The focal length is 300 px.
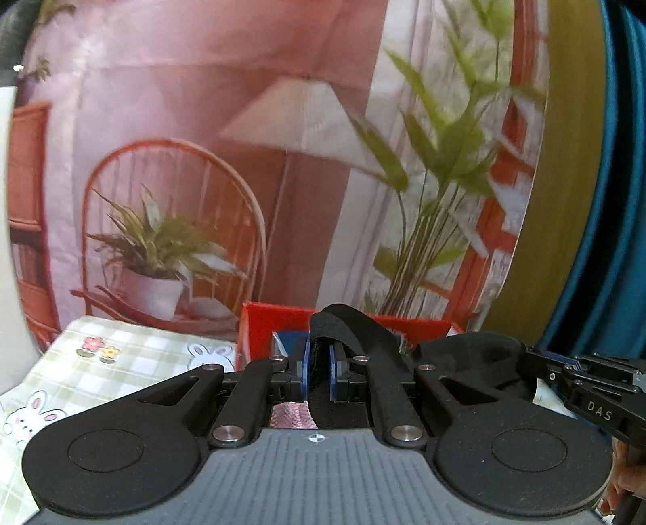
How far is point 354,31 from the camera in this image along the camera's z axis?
36.5 cm

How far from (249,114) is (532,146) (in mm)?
535

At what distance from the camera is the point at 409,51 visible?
0.382 m

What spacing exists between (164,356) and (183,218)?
0.229 meters

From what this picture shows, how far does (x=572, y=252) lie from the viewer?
1.809 ft

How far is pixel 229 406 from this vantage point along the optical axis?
0.070 m

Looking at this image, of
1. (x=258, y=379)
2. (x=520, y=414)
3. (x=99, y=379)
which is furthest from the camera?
(x=99, y=379)

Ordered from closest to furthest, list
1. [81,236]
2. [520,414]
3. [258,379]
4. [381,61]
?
[520,414] < [258,379] < [381,61] < [81,236]

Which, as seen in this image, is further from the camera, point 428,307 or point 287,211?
point 428,307

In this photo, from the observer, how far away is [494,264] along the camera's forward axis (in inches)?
21.32

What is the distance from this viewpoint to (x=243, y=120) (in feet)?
1.371

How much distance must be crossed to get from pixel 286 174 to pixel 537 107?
20.73 inches

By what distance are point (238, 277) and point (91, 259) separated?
0.333m

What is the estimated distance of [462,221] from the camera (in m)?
0.520

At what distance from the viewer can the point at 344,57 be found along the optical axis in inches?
15.14

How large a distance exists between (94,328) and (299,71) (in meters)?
0.540

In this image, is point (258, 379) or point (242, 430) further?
point (258, 379)

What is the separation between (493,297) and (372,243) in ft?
0.972

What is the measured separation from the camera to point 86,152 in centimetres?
41.5

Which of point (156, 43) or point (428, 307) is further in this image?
point (428, 307)

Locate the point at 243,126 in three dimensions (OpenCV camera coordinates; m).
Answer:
(-0.113, -0.226, 0.421)

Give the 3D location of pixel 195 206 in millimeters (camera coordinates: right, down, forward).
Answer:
(-200, -109, 464)

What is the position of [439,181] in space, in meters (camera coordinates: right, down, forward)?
(0.220, -0.161, 0.489)
